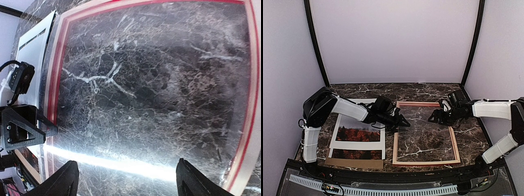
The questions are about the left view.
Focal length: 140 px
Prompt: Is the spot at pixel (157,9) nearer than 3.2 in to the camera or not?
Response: No

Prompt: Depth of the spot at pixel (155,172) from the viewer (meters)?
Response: 0.153 m

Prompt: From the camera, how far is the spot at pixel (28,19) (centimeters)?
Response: 42.5 cm

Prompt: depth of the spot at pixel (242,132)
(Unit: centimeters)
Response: 10.6 cm

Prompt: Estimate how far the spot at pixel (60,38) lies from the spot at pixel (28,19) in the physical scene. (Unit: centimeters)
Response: 39.7 cm

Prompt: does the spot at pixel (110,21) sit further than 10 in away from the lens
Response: No

